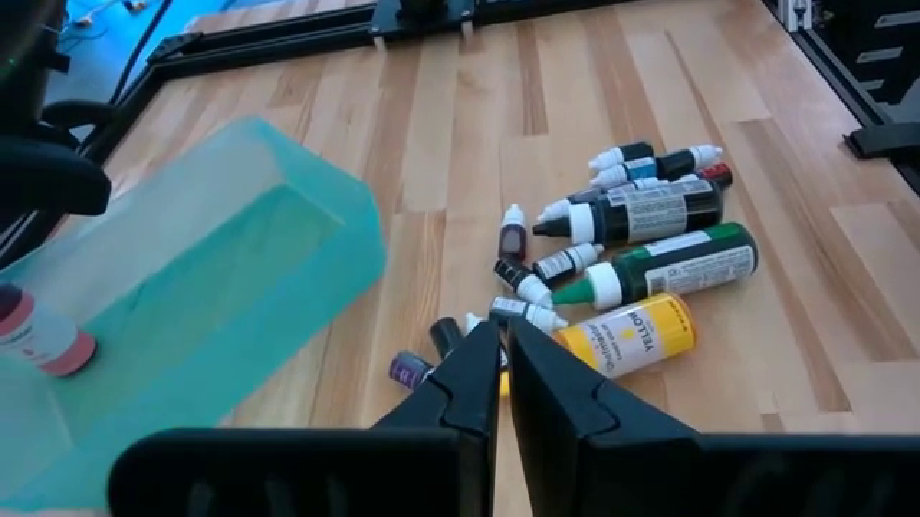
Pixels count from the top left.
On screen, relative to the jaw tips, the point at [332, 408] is lower.
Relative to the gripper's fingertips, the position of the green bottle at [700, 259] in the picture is higher.
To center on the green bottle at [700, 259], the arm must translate right.
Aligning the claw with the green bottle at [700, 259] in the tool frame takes 0.127 metres right and 0.034 metres down.
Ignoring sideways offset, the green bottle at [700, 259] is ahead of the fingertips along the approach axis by 0.156 metres.
